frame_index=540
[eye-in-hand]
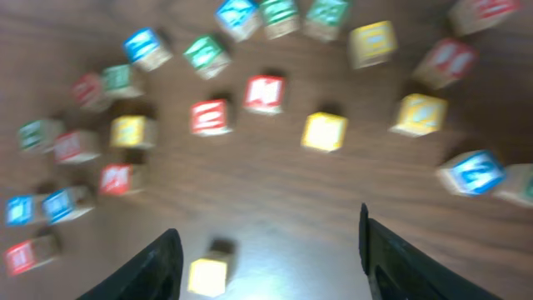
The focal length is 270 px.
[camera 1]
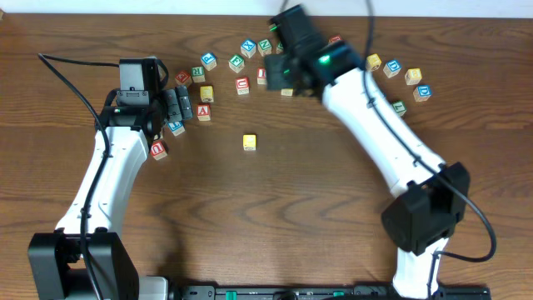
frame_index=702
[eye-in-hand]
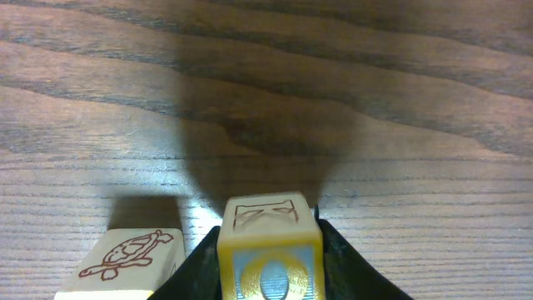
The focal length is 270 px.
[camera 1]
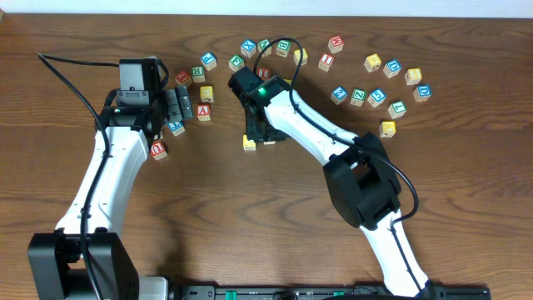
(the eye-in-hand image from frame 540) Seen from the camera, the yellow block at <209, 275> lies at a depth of 26.5 cm.
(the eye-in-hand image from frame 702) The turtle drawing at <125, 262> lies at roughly 8.8 cm from the camera.
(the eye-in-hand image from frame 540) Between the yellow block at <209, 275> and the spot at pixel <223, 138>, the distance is 14.2 cm.
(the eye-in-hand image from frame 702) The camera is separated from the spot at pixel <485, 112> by 9.6 cm.
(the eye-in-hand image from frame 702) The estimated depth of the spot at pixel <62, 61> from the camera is 8.5 cm.
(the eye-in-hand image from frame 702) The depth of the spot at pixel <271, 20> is 8.4 cm.
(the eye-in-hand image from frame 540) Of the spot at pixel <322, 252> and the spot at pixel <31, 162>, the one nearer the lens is the spot at pixel <322, 252>.
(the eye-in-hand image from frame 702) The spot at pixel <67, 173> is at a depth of 9.7 cm.
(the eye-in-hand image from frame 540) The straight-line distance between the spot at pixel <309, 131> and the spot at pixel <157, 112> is 18.4 cm.
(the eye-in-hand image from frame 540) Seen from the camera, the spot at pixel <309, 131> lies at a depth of 26.1 cm.
